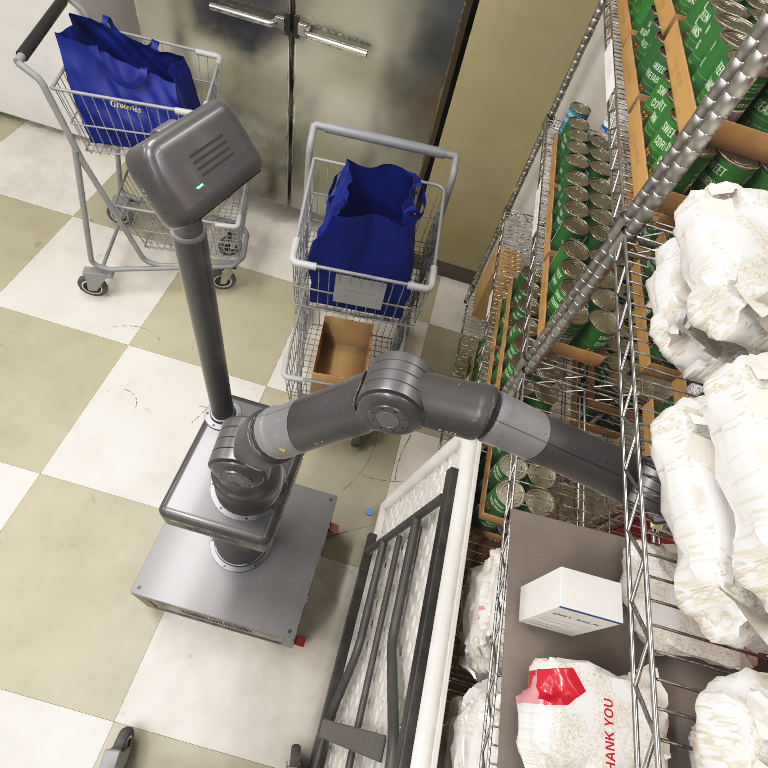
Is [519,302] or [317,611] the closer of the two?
[519,302]

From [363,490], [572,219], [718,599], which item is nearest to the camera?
[718,599]

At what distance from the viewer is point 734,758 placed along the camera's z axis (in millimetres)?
398

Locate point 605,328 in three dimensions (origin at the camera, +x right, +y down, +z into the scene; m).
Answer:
(0.516, -0.129, 1.169)

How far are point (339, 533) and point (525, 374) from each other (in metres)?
1.101

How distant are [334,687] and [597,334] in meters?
1.362

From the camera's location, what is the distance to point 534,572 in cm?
93.5

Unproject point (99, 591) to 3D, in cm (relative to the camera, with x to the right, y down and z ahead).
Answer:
(-97.1, 70.8, 171.1)

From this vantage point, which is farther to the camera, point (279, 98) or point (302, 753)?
point (279, 98)

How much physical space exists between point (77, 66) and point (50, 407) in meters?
1.250

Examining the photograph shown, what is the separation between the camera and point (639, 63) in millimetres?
1154

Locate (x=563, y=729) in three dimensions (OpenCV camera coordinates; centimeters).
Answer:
(25.7, 49.4, 71.7)

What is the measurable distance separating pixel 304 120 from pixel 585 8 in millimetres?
1194

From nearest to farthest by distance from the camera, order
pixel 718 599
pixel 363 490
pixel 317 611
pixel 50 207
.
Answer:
1. pixel 718 599
2. pixel 317 611
3. pixel 363 490
4. pixel 50 207

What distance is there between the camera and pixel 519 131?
6.913 feet

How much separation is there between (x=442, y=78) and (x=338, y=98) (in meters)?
0.459

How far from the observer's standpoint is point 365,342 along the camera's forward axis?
2.093m

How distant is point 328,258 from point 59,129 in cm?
256.3

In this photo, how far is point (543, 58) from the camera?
1.875m

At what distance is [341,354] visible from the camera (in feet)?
6.872

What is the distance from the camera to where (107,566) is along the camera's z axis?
175.7 cm

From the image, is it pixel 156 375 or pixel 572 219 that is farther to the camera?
pixel 156 375

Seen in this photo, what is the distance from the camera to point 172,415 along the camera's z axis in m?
2.102
